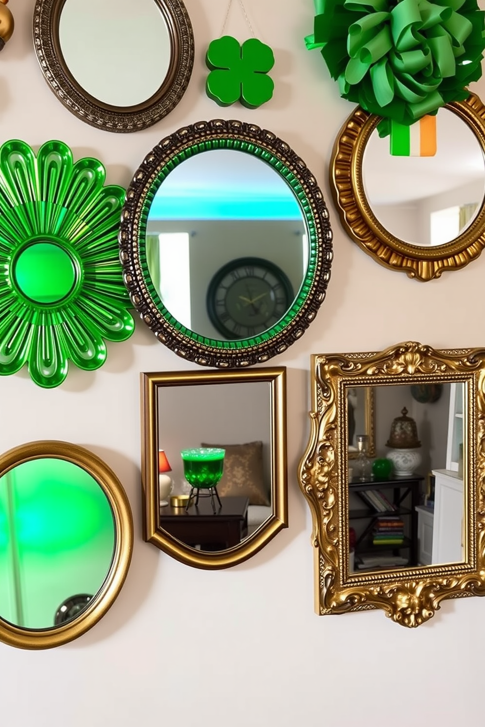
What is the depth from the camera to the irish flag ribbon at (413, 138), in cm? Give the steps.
Edges: (389, 136), (436, 136)
Physical size across the view ≈ 8.8 cm
Size in the image = 436 − 389 = 47 px
Focal length ≈ 700 px
Distance from the camera = focal length × physical size ÷ size in the image = 700 × 8.8 ÷ 47 = 131.1 cm
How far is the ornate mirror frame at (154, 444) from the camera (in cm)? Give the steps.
Edges: (214, 370), (214, 569)
Physical size across the view ≈ 34.8 cm
Size in the image = 569 − 370 = 199 px
Distance from the camera = focal length × physical size ÷ size in the image = 700 × 34.8 ÷ 199 = 122.4 cm
